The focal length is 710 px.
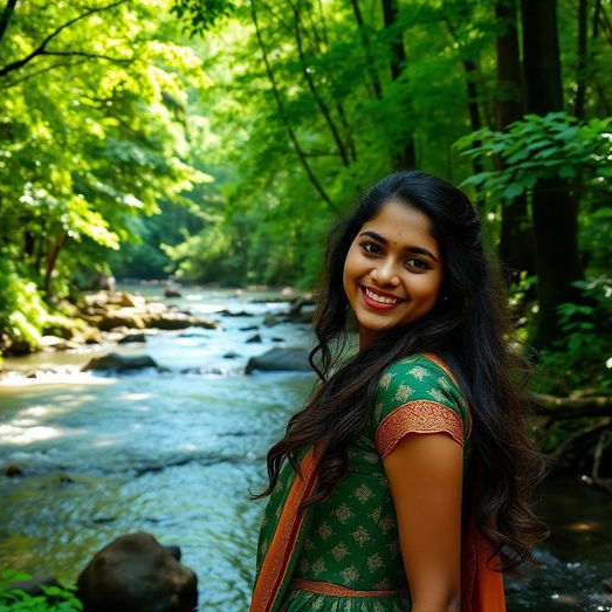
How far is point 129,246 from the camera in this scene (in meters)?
34.9

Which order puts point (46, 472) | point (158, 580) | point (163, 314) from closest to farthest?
point (158, 580), point (46, 472), point (163, 314)

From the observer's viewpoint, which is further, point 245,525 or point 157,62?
point 157,62

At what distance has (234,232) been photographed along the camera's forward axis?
140 ft

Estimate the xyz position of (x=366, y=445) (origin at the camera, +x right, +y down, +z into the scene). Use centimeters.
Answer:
(11, 26, 134)

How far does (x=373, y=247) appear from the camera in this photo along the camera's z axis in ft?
5.06

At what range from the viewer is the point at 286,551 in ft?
4.56

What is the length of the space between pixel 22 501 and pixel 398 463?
6.18 meters

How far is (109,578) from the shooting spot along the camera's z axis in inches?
176

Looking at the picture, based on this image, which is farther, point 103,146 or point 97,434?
point 103,146

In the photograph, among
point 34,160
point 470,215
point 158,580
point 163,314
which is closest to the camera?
point 470,215

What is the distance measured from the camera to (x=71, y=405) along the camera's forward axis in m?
10.6

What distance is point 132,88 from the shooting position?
25.4 feet

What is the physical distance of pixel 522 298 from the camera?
979 centimetres

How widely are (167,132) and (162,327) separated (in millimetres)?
5698

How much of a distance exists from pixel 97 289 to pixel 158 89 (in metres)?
24.8

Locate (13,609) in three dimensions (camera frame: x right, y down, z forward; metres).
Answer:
(-1.17, 1.21, 2.84)

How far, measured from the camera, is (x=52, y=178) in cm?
1222

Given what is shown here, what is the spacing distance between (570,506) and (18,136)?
10.3 m

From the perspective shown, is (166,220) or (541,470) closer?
(541,470)

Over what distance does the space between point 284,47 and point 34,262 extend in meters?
9.78

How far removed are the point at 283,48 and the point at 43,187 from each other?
526 cm

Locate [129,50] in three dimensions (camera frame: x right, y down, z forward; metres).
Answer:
(-1.86, -2.68, 7.38)
